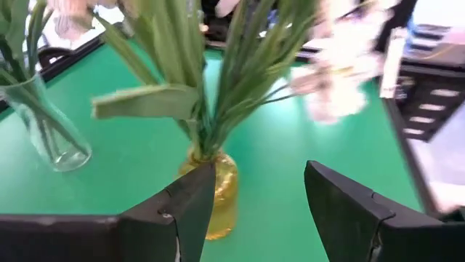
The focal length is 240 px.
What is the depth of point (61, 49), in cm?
56.5
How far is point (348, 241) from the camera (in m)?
0.071
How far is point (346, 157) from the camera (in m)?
0.372
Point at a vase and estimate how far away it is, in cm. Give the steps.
Position in the image: (62, 146)
Opposite edges: (17, 84), (77, 168)
Apparent size = √((77 - 17)² + (168 - 84)²) = 103 px
Real size ≈ 13.6 cm
Depth = focal length × real size / apparent size = 240 × 13.6 / 103 = 31.7 cm
